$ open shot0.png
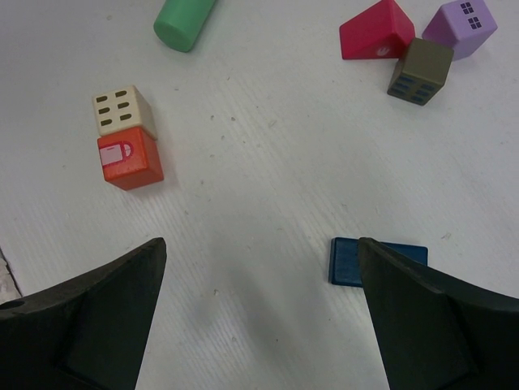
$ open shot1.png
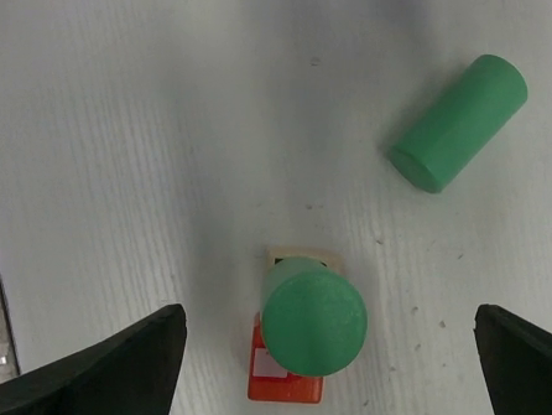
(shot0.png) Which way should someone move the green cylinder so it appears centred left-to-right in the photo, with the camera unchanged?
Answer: Right
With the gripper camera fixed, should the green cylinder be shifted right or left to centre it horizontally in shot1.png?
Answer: Left
